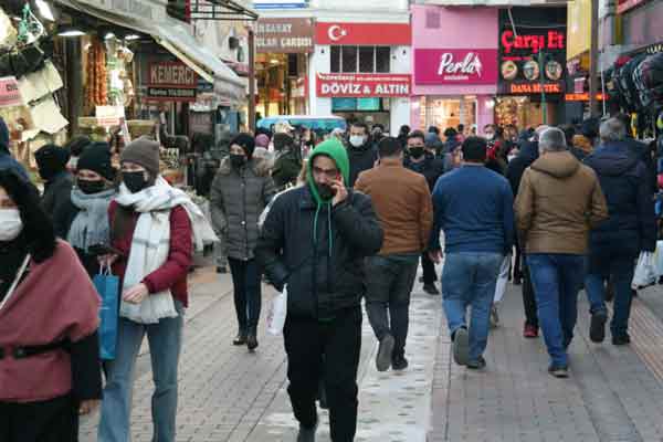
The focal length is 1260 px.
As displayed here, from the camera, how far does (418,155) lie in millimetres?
14430

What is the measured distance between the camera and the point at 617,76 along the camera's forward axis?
17.5m

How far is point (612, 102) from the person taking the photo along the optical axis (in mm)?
19984

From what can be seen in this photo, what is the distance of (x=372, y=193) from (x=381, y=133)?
12.9 metres

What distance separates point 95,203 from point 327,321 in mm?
1441

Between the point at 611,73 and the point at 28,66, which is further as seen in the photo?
the point at 611,73

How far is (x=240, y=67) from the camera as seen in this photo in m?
31.6

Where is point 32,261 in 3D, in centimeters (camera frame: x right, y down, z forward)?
(-119, 16, 504)

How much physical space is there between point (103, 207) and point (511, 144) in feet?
47.2

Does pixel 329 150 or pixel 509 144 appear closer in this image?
pixel 329 150

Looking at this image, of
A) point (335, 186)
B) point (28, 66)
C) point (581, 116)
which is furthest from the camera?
point (581, 116)

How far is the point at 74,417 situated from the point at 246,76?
29769 mm

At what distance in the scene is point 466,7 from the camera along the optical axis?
51375 millimetres

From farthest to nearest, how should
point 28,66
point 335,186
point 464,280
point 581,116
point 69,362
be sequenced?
point 581,116, point 28,66, point 464,280, point 335,186, point 69,362

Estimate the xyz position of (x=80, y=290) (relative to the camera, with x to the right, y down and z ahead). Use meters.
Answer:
(-1.02, 0.28, 5.12)

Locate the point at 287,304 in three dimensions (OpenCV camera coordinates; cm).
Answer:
(-23, 45, 678)

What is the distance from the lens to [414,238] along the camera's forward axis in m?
9.99

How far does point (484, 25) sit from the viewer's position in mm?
51531

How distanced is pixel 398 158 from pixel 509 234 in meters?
1.10

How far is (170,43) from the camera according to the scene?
17.4 meters

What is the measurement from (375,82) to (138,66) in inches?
1251

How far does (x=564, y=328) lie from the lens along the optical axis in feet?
33.3
